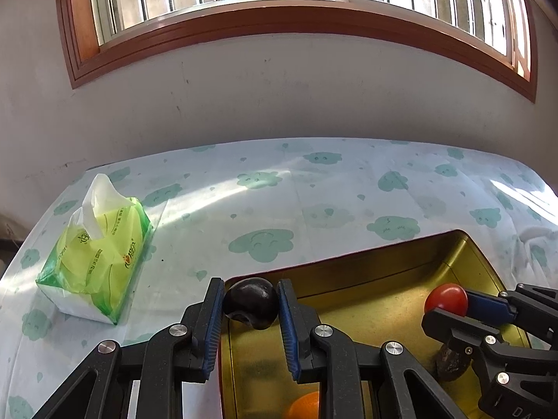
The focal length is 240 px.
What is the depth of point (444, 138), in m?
0.467
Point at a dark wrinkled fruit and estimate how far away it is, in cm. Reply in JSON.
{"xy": [251, 302], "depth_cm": 10.6}
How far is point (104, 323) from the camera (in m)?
0.189
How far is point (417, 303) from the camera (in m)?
0.170
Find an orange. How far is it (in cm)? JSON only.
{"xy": [303, 414], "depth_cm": 10.4}
